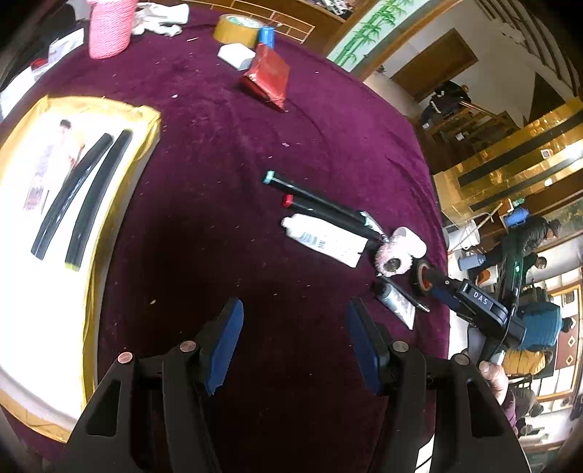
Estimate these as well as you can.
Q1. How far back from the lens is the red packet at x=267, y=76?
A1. 0.260 m

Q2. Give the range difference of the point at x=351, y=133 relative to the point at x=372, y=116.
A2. -0.078 m

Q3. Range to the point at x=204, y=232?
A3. 0.192 m

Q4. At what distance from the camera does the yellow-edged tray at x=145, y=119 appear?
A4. 0.144 m

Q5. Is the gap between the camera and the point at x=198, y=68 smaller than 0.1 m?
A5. No

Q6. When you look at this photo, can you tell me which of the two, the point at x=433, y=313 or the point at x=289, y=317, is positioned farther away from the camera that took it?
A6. The point at x=433, y=313

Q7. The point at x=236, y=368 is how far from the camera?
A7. 0.170 m

